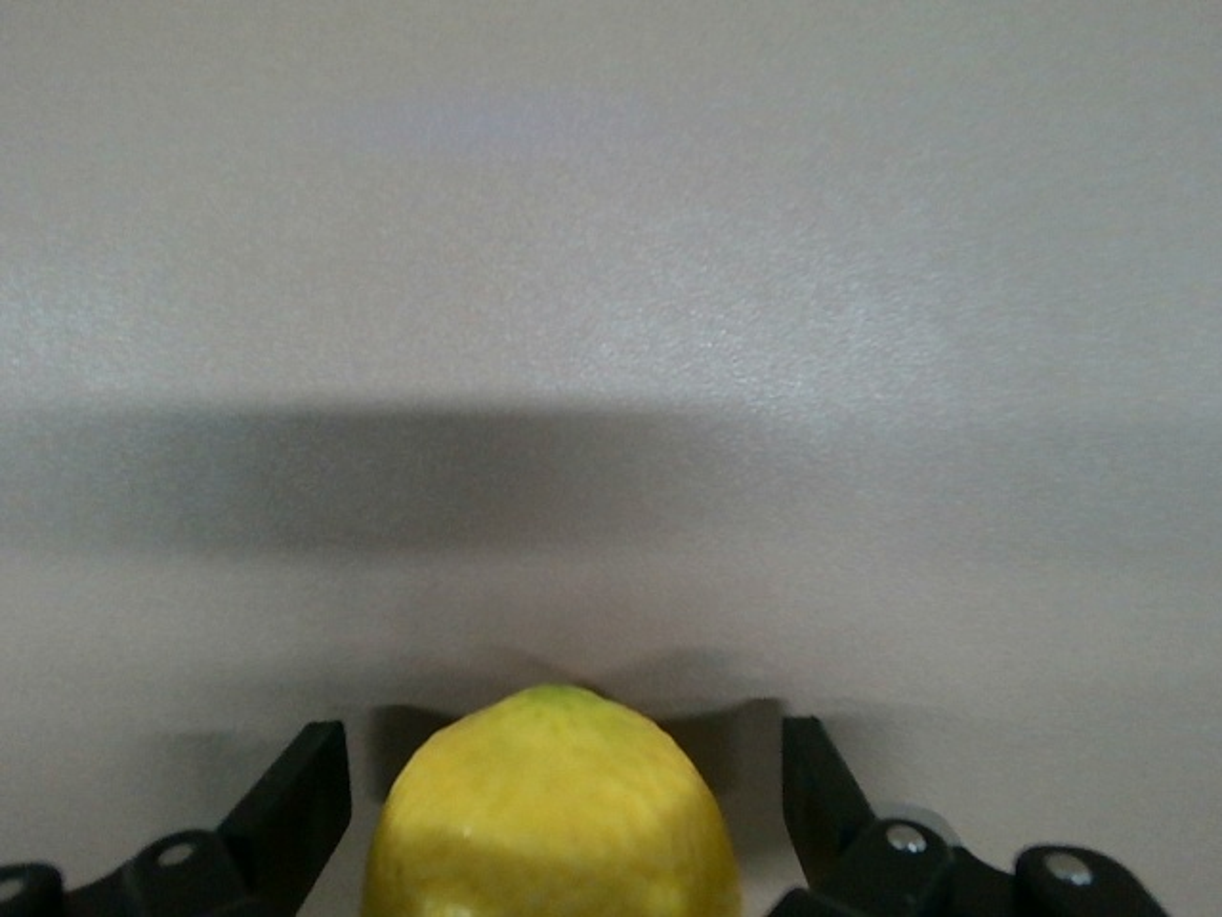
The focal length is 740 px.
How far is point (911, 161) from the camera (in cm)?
14.1
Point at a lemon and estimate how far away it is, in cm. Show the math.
Position in the image: (554, 803)
Opposite edges: (386, 801), (715, 801)
Size in the image = 715 − 386 = 329 px
Actual size ≈ 5.5 cm
Depth = focal length × actual size / size in the image = 740 × 5.5 / 329 = 12.4 cm
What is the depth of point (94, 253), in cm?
14.1
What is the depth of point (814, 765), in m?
0.128
